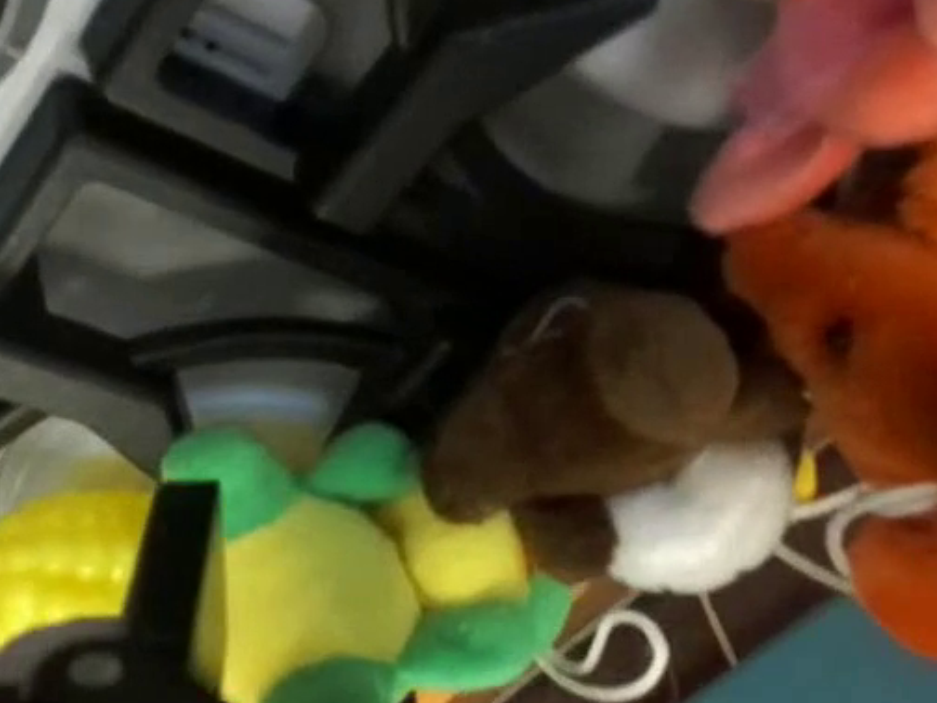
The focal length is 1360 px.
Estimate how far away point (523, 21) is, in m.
0.164
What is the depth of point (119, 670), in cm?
11.1
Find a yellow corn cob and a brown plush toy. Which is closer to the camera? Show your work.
Yellow corn cob: pixel (49, 571), depth ≈ 21.3 cm
Brown plush toy: pixel (620, 389), depth ≈ 17.8 cm
Depths: 17.8 < 21.3
Closer to the camera: brown plush toy
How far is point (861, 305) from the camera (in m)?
0.162
